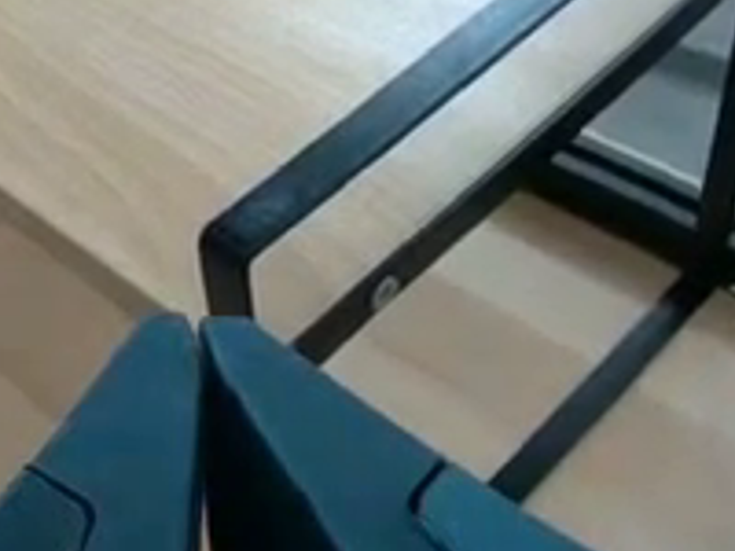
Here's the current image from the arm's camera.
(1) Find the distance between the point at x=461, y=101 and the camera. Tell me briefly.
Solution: Approximately 26.6 cm.
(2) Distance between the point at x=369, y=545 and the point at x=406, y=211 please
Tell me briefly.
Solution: Close to 17.9 cm.
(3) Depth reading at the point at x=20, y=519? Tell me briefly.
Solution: That's 6.7 cm.
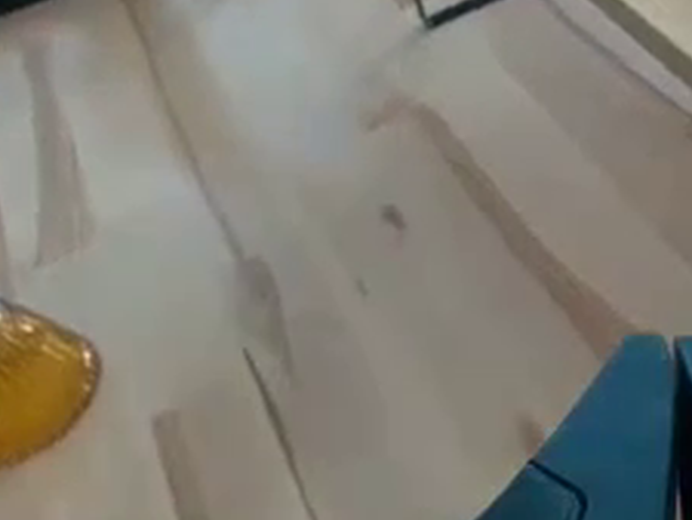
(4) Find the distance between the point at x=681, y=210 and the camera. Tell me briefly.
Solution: Approximately 41.4 cm.
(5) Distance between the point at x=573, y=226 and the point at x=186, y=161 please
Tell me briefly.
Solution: Close to 22.4 cm.
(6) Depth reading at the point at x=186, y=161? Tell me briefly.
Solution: That's 56.0 cm.
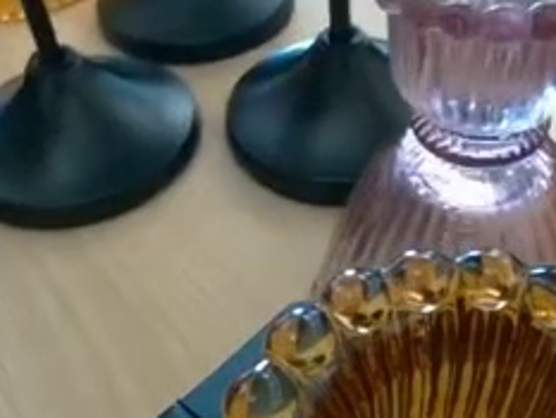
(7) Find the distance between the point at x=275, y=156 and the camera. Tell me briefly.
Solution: Approximately 20.6 cm.
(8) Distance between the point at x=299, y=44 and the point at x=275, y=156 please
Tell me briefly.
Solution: Close to 5.8 cm.
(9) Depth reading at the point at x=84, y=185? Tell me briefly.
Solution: That's 20.5 cm.
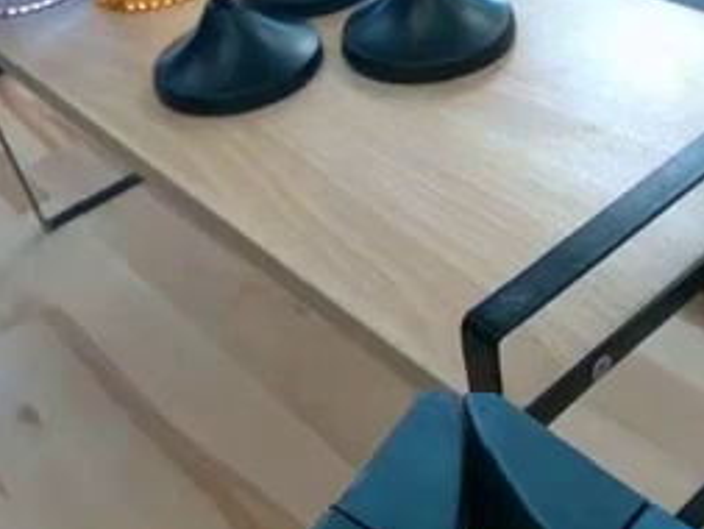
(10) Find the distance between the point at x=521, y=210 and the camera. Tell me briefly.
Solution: Approximately 26.9 cm.
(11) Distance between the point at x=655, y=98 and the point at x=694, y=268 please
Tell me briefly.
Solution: Close to 7.8 cm.
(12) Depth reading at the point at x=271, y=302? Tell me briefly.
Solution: That's 48.0 cm.
